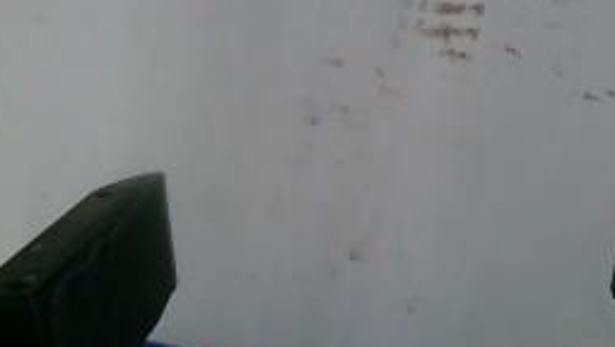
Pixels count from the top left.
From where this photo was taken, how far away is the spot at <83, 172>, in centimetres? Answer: The spot at <83, 172> lies at roughly 29.9 cm from the camera.
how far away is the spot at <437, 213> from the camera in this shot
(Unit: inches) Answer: Seen from the camera, the spot at <437, 213> lies at a depth of 10.6 in.
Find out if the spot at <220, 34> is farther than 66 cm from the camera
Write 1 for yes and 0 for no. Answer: 0
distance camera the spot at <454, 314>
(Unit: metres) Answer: The estimated depth of the spot at <454, 314> from the camera is 0.279 m.
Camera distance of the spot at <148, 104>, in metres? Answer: The spot at <148, 104> lies at roughly 0.284 m from the camera.
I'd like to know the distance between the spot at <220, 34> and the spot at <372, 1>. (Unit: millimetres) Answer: The distance separating the spot at <220, 34> and the spot at <372, 1> is roughly 79 mm.
